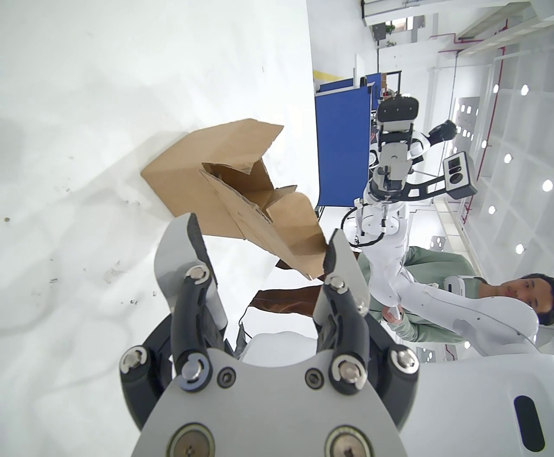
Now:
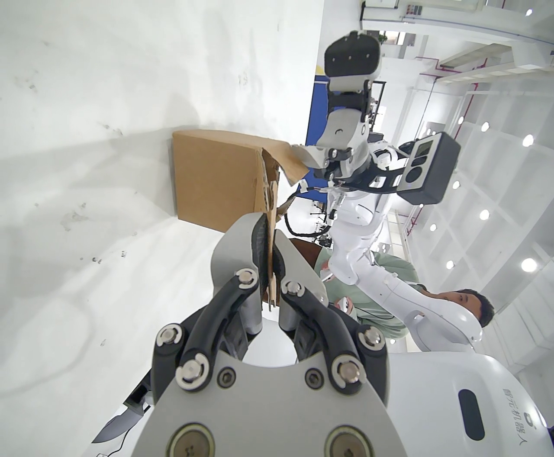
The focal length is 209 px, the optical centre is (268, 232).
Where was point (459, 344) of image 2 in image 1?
[515, 344]
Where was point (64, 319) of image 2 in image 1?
[113, 351]
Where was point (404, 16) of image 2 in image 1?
[407, 2]
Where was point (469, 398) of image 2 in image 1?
[527, 405]
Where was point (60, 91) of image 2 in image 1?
[87, 187]
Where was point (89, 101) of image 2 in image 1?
[110, 187]
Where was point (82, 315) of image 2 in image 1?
[127, 346]
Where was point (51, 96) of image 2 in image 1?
[81, 192]
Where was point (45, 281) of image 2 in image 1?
[96, 323]
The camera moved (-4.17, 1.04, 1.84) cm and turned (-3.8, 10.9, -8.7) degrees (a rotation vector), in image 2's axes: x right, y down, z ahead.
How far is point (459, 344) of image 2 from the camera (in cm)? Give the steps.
Match in image 1: (515, 344)
Lens distortion: too large to triangulate
Depth ≈ 39.6 cm
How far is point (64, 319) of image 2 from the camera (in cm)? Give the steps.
Match in image 1: (113, 351)
Lens distortion: too large to triangulate
Depth ≈ 12.9 cm
